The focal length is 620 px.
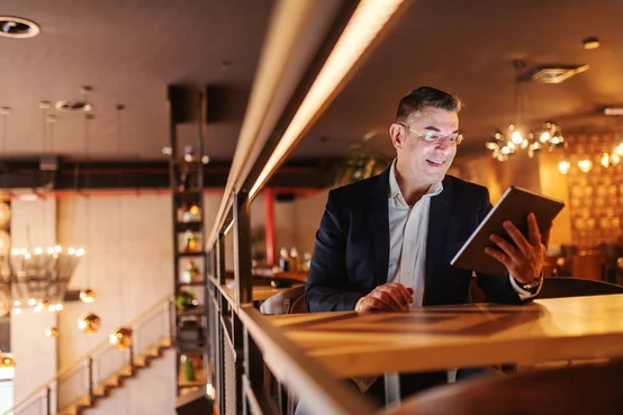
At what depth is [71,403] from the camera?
38.7 feet

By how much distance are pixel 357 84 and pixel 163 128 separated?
3.51m

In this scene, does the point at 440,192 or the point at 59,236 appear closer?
the point at 440,192

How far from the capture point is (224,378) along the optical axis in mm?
2038

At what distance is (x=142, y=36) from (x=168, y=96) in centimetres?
172

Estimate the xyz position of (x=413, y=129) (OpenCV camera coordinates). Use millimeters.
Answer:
(304, -232, 1849)

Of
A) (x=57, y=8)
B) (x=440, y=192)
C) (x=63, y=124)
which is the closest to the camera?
(x=440, y=192)

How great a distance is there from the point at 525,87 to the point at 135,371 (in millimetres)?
8279

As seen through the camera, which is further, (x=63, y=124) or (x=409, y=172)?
(x=63, y=124)

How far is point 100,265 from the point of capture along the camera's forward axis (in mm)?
12508

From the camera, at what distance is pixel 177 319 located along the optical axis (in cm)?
705

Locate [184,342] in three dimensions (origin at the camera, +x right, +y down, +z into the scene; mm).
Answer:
(-1435, 1531, 7020)

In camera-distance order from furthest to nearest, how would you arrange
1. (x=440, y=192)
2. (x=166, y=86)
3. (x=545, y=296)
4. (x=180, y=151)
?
(x=180, y=151) > (x=166, y=86) > (x=545, y=296) > (x=440, y=192)

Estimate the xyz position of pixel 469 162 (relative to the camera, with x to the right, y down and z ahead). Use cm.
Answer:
(107, -30, 418)

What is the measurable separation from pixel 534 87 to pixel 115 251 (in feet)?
29.2

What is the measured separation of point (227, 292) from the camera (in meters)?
1.66

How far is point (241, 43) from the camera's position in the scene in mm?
5570

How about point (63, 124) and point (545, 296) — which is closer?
point (545, 296)

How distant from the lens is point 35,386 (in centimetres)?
1164

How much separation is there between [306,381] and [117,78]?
21.3ft

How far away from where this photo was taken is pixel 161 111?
26.3 ft

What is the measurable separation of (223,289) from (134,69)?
4.88 meters

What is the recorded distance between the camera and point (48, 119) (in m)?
8.19
